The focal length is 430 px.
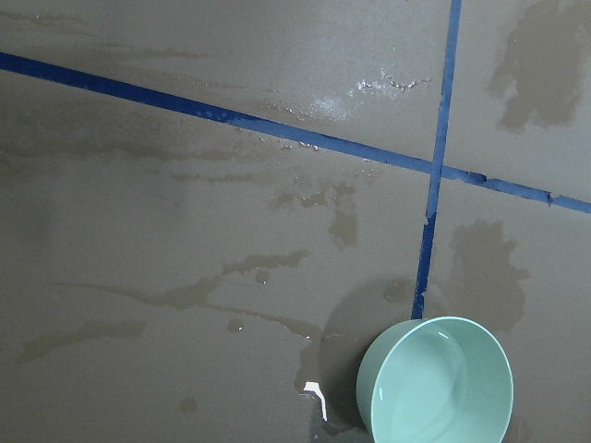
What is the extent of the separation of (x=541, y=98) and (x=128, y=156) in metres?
0.356

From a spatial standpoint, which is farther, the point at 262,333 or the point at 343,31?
the point at 343,31

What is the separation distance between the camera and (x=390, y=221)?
0.336 meters

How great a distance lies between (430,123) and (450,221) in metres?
0.082

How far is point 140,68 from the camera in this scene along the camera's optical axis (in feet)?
0.908

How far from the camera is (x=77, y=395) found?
0.862ft

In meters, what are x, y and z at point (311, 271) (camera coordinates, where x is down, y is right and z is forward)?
(0.035, 0.011, 0.314)

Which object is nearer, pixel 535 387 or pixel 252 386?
pixel 252 386

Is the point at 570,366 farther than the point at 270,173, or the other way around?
the point at 570,366

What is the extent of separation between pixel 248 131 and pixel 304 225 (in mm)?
77

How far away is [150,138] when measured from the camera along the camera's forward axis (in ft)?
0.912

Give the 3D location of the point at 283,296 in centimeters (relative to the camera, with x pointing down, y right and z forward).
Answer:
(5.2, -0.9, 30.7)

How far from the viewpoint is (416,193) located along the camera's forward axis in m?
0.344

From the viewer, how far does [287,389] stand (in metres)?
0.307

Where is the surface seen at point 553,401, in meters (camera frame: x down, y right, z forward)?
(0.162, 0.235, 0.390)

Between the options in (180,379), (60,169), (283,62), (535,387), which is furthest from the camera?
(535,387)

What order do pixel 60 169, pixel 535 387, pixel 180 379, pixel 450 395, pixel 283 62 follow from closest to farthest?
pixel 60 169, pixel 180 379, pixel 283 62, pixel 450 395, pixel 535 387

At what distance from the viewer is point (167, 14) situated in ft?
0.927

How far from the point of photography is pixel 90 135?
26.7 centimetres

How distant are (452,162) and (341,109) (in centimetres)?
10.8

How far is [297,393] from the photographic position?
310 mm

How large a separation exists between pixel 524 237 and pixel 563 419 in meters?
0.175

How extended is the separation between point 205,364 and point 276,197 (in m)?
0.123
